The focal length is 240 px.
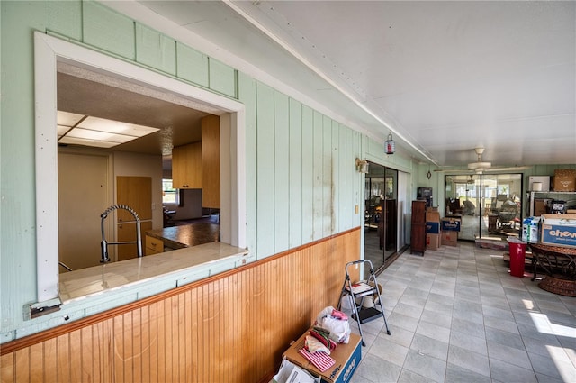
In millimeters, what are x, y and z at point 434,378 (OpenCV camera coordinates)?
(1287, 1647, 2088)

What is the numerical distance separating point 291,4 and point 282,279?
1.95 meters

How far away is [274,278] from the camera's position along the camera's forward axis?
6.68 ft

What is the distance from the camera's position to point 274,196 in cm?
202

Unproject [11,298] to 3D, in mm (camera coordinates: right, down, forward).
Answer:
(-1021, 395, 875)

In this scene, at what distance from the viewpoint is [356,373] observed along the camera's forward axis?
2145 mm

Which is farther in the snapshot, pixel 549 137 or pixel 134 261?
pixel 549 137

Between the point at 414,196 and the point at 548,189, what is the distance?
3.44m

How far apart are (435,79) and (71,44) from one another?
7.38 feet

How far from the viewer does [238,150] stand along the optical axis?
170cm

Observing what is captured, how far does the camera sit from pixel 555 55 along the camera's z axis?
4.84 feet

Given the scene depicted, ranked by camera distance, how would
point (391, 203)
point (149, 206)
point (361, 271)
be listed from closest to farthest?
1. point (361, 271)
2. point (149, 206)
3. point (391, 203)

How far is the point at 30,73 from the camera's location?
35.2 inches

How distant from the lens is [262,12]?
1.18m

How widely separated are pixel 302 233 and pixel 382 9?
1837mm

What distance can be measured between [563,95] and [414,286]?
3.24 meters

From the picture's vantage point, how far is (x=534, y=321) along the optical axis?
9.85 ft

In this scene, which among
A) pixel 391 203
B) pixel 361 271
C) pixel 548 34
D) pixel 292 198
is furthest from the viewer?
pixel 391 203

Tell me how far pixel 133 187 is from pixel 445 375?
17.5 ft

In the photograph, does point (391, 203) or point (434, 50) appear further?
point (391, 203)

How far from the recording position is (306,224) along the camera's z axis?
96.4 inches

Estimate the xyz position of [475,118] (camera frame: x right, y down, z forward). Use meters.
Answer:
(2.25, -0.87, 2.84)

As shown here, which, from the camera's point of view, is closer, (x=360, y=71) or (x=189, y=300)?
(x=189, y=300)
